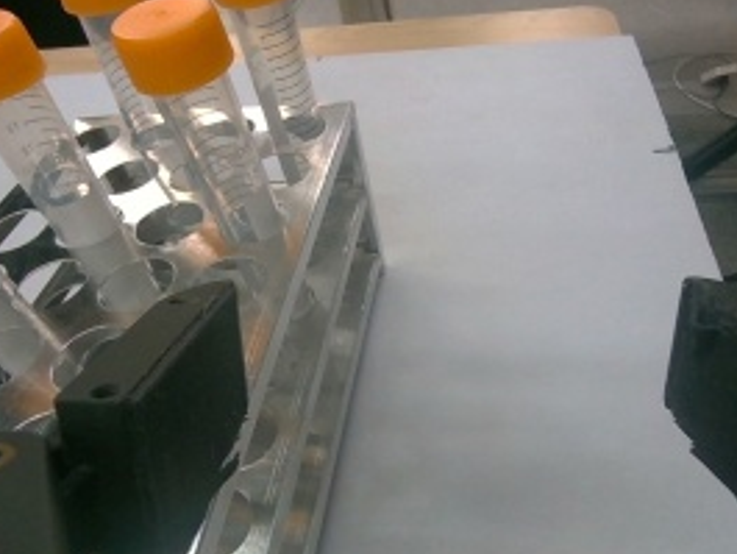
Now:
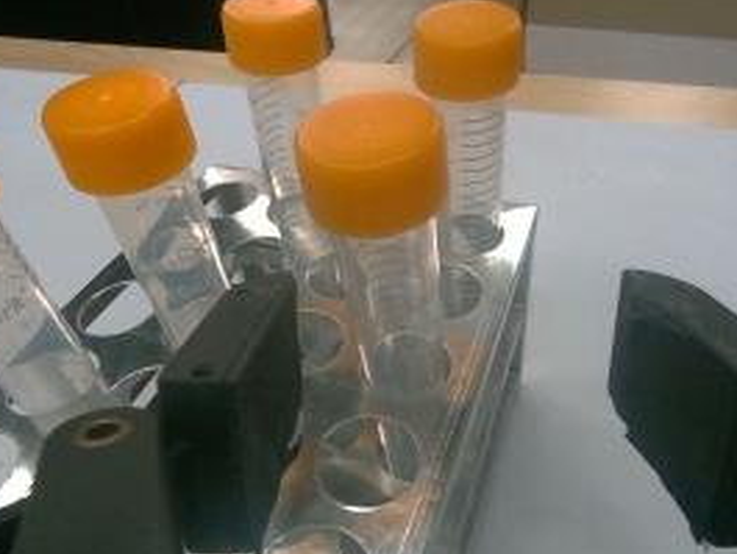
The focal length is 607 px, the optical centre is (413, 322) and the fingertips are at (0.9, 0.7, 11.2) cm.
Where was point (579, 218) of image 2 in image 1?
[424, 131]
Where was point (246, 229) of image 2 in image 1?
[115, 157]
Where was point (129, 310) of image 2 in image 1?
[28, 230]
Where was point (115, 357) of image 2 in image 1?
[18, 263]
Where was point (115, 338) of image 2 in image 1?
[16, 250]
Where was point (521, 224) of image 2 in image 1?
[338, 114]
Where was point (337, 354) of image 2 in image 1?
[198, 225]
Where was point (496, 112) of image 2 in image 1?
[283, 15]
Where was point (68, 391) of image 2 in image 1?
out of view
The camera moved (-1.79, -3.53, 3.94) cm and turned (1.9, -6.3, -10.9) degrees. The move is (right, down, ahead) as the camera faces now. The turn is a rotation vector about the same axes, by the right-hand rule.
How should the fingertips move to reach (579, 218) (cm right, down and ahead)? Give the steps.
In image 1: (424, 131)
Lens distortion: small
Corrected for the turn = (424, 131) rotated by (-1.9, 6.3, 10.9) degrees = (525, 163)
Shift in y = 163 - 218 = -55 px
Pixels from centre = 163 - 322 = -159 px
Depth = (focal length * move down - pixels from centre * move ahead) / shift = (607 * (-3.53) - (-159) * 3.94) / (-55) = (-2142.71 - (-626.46)) / (-55) = -1516.25 / (-55) = 27.6 cm
Right of the camera = (x - centre x) * depth / focal length = (579 - 413) * 27.6 / 607 = 7.5 cm
Down from the camera = (y - centre y) * depth / focal length = (218 - 322) * 27.6 / 607 = -4.7 cm
From the fingertips = (right, down, depth) - fingertips = (7.5, -4.7, 27.6) - (0.9, 0.7, 11.2) = (6.6, -5.4, 16.4) cm
Between the fingers? no
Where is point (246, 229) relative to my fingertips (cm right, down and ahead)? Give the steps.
In image 1: (115, 157)
Lens distortion: small
Corrected for the turn = (115, 157) rotated by (-1.9, 6.3, 10.9) degrees = (228, 141)
Shift in y = 141 - 229 = -88 px
Pixels from centre = 141 - 322 = -181 px
Depth = (focal length * move down - pixels from centre * move ahead) / shift = (607 * (-3.53) - (-181) * 3.94) / (-88) = (-2142.71 - (-713.14)) / (-88) = -1429.57 / (-88) = 16.2 cm
Right of the camera = (x - centre x) * depth / focal length = (246 - 413) * 16.2 / 607 = -4.5 cm
Down from the camera = (y - centre y) * depth / focal length = (229 - 322) * 16.2 / 607 = -2.5 cm
From the fingertips = (right, down, depth) - fingertips = (-4.5, -2.5, 16.2) - (0.9, 0.7, 11.2) = (-5.4, -3.2, 5.0) cm
Between the fingers? no
